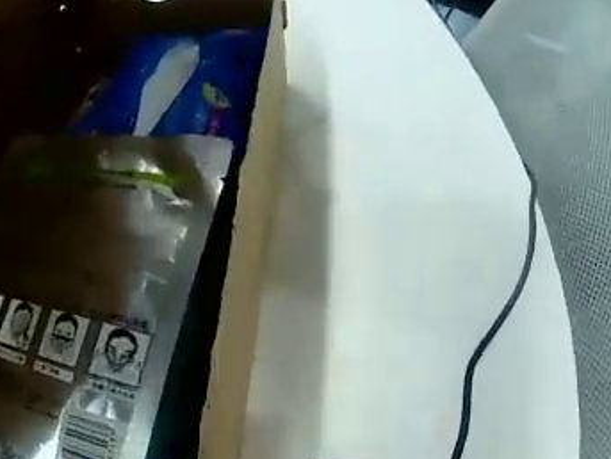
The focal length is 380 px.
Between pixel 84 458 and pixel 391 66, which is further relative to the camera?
pixel 391 66

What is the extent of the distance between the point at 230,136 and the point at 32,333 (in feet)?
0.380

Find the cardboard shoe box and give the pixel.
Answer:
(244,207)

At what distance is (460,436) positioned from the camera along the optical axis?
144 mm

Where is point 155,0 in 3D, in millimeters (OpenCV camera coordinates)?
(-85, -153, 196)

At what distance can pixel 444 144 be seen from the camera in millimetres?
238

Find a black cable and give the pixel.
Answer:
(469, 388)

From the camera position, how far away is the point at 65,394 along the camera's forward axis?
0.090 metres

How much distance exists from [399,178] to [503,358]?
115 millimetres

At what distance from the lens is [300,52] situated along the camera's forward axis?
0.948 feet

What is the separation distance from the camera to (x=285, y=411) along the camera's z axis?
14.9 centimetres

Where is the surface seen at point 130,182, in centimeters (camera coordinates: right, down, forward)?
(-6.5, -2.0, 13.3)

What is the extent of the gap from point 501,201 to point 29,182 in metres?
0.256

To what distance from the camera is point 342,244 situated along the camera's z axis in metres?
0.193

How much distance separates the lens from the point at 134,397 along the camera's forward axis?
0.093 m

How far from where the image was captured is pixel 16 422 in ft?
0.269

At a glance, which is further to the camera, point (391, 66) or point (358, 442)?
point (391, 66)

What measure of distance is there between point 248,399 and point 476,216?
6.39 inches

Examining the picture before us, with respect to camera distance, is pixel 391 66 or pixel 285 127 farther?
pixel 391 66

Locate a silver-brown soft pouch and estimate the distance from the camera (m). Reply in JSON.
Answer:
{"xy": [84, 315], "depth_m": 0.104}
